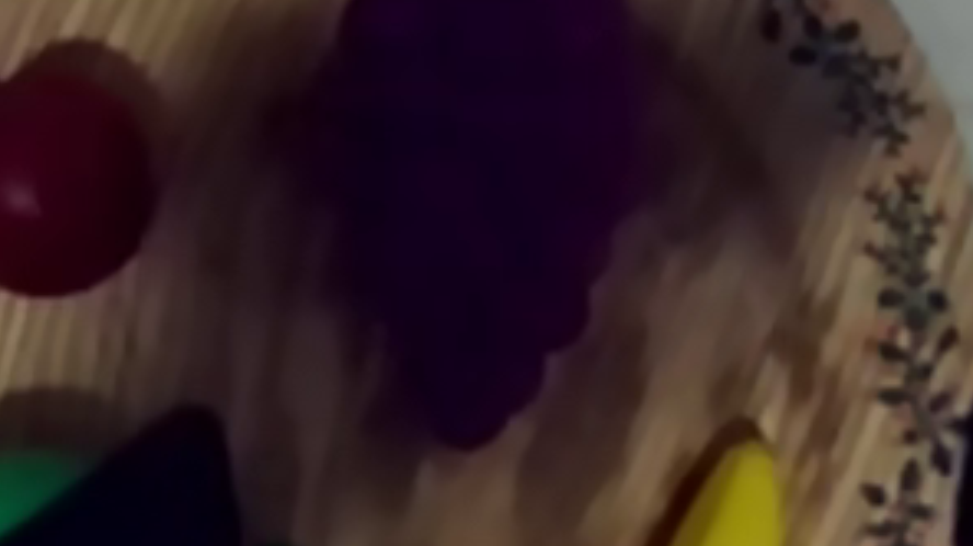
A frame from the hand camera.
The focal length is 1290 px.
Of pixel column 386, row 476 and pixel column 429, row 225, pixel column 386, row 476 is lower.
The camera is 11.3 inches above the tabletop.
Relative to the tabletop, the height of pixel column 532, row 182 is 1.7 inches.
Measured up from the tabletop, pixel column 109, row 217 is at 1.3 inches.
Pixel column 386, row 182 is 1.5 inches above the tabletop.
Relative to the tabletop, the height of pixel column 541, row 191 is 1.7 inches.
